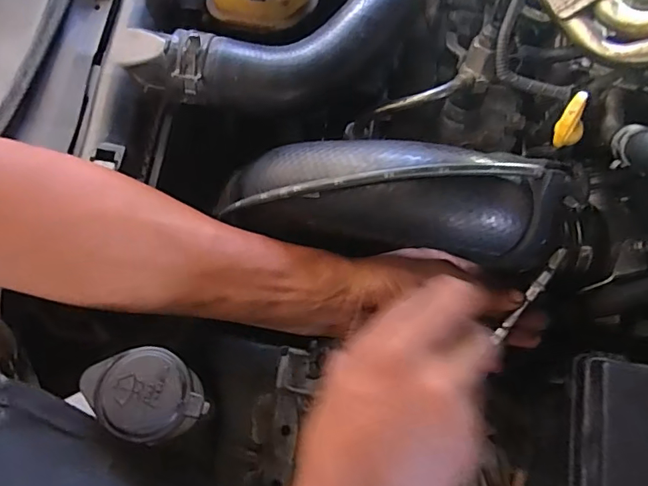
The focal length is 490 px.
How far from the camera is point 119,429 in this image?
10.79 inches

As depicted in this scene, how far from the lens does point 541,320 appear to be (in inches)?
14.84

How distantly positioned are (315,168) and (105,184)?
126 millimetres

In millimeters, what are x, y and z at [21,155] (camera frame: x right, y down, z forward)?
(-169, -49, 277)

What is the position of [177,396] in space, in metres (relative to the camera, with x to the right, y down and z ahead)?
(-0.083, 0.087, 0.280)

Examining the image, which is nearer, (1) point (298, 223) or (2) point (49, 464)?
(2) point (49, 464)

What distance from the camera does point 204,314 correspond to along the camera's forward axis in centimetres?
32.6

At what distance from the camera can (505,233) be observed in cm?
30.2

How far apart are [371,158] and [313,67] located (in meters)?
0.094

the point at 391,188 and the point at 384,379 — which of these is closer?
the point at 384,379

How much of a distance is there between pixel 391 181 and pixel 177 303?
0.154 metres

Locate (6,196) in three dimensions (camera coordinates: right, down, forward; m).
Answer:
(-0.171, -0.025, 0.267)

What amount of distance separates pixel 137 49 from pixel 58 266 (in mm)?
160

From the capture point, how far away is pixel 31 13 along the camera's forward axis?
35.4 cm

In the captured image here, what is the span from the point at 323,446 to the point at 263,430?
0.233m

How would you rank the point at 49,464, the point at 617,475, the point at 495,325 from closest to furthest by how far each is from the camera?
the point at 49,464
the point at 617,475
the point at 495,325

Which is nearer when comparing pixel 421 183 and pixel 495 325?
pixel 421 183

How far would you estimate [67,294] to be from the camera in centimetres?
30.0

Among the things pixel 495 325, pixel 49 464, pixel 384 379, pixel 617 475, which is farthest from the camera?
pixel 495 325

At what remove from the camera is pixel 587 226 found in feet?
1.371

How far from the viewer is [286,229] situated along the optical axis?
13.69 inches

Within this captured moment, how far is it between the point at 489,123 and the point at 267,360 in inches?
13.47

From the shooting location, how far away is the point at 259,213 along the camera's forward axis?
13.66 inches
